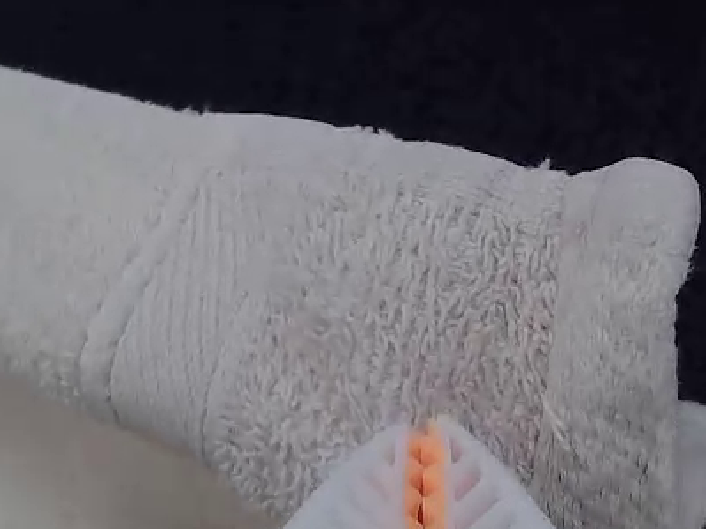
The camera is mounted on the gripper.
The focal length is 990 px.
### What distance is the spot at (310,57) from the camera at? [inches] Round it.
11 inches

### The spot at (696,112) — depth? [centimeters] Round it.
23 centimeters

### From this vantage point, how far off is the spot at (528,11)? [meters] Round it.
0.26 meters

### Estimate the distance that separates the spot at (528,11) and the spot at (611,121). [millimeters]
45 millimeters

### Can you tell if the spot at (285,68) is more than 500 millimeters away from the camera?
no

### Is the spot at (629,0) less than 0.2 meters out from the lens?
no

